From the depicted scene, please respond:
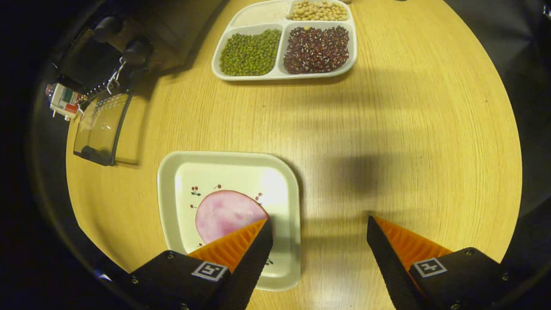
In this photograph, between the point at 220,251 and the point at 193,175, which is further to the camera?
the point at 193,175

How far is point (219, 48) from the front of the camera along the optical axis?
0.637 feet

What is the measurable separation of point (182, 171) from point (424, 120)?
0.266 m

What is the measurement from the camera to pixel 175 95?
220 mm

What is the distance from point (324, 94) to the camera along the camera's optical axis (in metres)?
0.178

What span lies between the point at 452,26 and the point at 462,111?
21.4 cm

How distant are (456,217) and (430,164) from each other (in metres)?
0.082

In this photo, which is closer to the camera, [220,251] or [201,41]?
[220,251]

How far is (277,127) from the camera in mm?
183

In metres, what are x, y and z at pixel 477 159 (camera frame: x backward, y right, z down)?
(-0.127, 0.224, 0.011)

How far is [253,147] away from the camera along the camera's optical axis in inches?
7.31

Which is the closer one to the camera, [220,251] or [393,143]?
[220,251]

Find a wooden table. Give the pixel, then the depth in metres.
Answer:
(421, 104), 0.152 metres

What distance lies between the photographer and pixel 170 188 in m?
0.194

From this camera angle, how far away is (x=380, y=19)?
0.574 feet

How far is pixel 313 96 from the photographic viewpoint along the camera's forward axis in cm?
18.0

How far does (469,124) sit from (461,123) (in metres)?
0.016

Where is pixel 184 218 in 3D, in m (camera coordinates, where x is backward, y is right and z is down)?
(-0.193, -0.107, 0.081)
